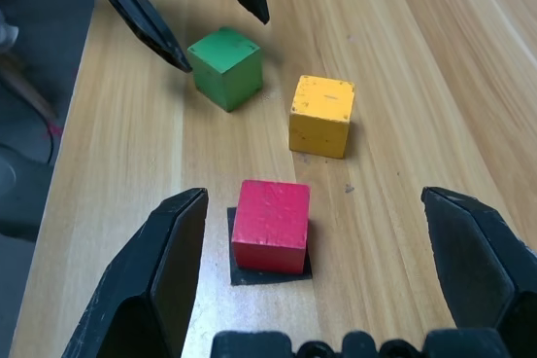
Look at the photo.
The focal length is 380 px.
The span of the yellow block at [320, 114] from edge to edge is 1.5in.
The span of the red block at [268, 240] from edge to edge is 1.5in.
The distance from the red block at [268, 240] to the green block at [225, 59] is 5.7in.
